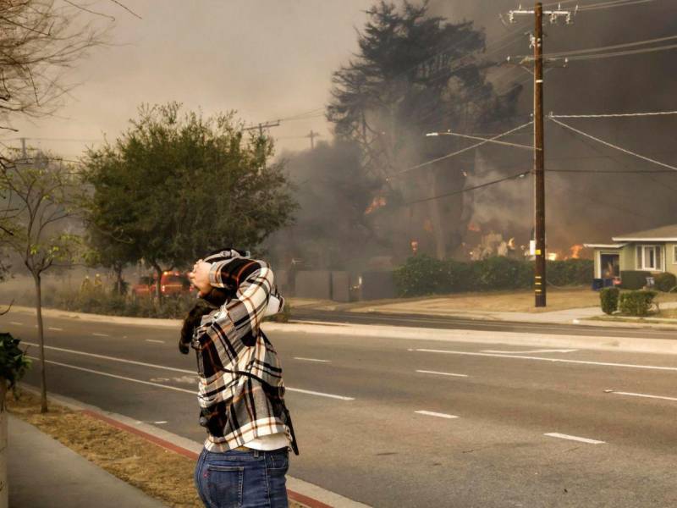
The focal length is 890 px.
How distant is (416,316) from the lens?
126 feet

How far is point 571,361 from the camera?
16.5m

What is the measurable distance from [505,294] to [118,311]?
76.0 feet

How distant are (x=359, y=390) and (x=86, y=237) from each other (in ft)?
85.0

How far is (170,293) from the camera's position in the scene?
41219 mm

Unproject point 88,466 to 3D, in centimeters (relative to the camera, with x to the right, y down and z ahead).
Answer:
(-220, 187, 786)

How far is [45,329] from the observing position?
3247 centimetres

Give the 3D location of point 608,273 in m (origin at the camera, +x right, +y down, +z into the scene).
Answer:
(15.28, 1.08, 50.62)

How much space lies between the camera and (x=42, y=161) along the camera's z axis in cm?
1261

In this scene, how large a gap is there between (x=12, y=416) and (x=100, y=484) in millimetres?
4252

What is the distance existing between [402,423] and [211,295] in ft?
23.2

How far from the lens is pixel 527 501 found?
6934mm

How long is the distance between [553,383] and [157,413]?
5.91m

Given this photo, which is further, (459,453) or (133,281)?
(133,281)

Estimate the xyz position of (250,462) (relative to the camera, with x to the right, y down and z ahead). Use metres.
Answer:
(-0.35, 0.84, 3.60)

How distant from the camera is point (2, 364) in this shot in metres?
5.79

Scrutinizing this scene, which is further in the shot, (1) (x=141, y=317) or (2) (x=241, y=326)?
(1) (x=141, y=317)

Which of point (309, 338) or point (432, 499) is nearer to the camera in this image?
point (432, 499)

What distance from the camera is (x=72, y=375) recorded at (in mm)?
17000

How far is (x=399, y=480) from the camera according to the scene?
7793mm

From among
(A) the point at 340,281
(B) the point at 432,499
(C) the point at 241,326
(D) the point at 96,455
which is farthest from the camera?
(A) the point at 340,281

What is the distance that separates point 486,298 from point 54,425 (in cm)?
3878

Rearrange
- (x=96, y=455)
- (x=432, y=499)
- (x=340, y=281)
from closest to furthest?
(x=432, y=499) < (x=96, y=455) < (x=340, y=281)
